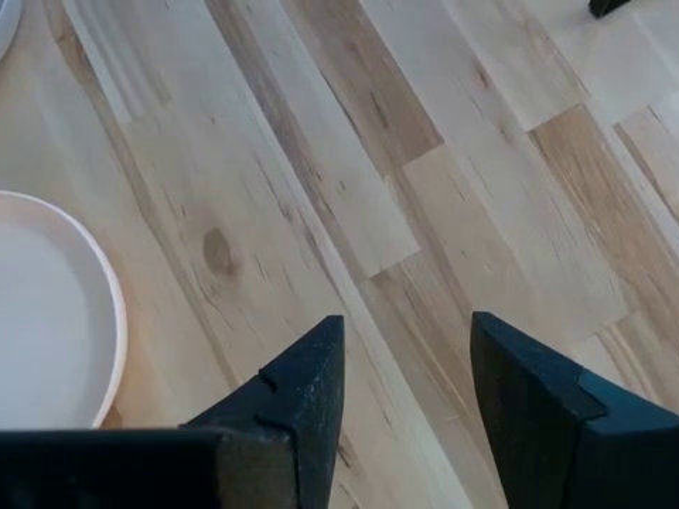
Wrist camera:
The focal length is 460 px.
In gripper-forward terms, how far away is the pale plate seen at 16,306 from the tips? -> 6.5 inches
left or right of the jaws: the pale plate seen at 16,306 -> Left
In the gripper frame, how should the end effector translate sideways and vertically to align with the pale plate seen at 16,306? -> 9.2 inches left, then 3.0 inches down
